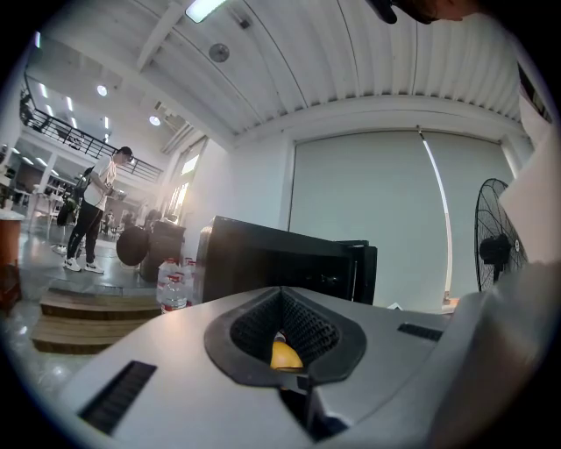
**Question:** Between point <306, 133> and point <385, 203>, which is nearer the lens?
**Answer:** point <385, 203>

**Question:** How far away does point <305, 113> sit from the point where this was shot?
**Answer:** ~1.63 m

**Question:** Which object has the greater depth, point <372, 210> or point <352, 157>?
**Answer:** point <352, 157>

